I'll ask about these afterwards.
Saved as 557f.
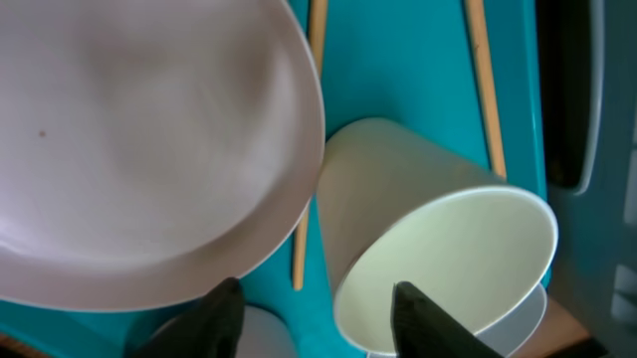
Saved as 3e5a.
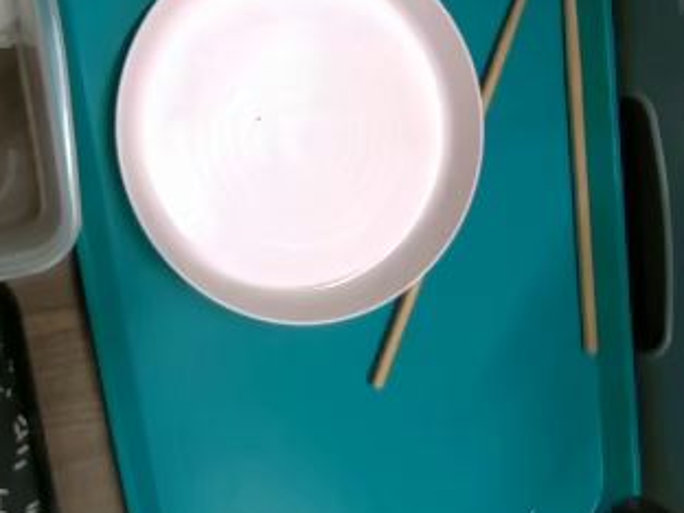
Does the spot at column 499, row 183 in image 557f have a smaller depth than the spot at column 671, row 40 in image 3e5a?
yes
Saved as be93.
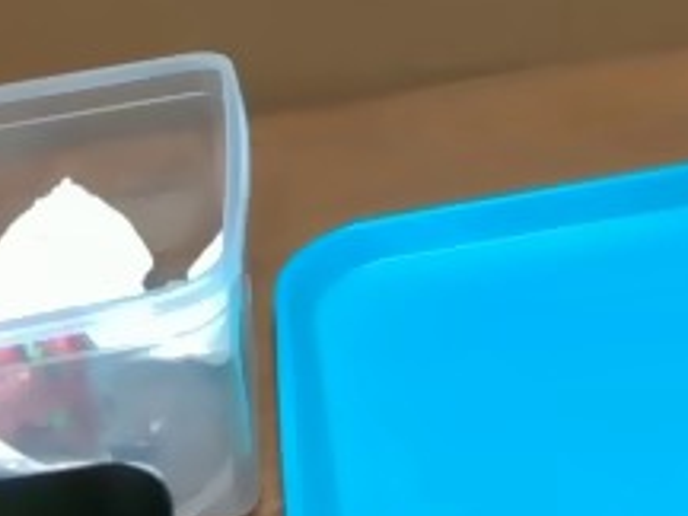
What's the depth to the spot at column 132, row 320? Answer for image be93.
about 28.0cm
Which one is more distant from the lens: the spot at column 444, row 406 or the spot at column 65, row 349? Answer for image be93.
the spot at column 444, row 406
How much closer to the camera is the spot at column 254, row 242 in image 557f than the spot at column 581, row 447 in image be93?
16.9cm
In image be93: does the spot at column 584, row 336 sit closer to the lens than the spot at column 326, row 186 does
yes
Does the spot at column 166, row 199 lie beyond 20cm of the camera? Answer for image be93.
yes
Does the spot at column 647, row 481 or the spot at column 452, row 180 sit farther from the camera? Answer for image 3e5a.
the spot at column 647, row 481
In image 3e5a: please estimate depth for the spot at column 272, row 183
about 35.5cm
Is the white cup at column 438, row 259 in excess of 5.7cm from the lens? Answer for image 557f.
yes
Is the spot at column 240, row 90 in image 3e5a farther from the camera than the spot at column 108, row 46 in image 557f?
yes
